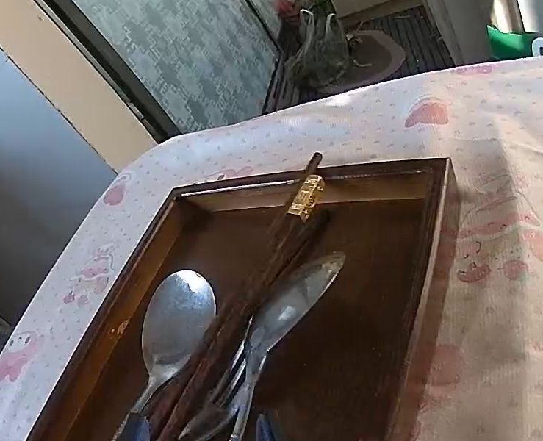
> Can you measure pixel (412, 369) to pixel (171, 175)?
A) 1 inch
B) 5 inches
C) 3 inches
D) 11 inches
D)
> Distance from camera: which is greater, pixel (484, 331) or pixel (173, 251)?
A) pixel (173, 251)
B) pixel (484, 331)
A)
> Depth order question: does pixel (35, 392) come after pixel (412, 369) going away from the camera?
A) No
B) Yes
B)
> How far from the camera would you say pixel (67, 128) is?
A) 95 inches
B) 38 inches
C) 24 inches
D) 60 inches
C)
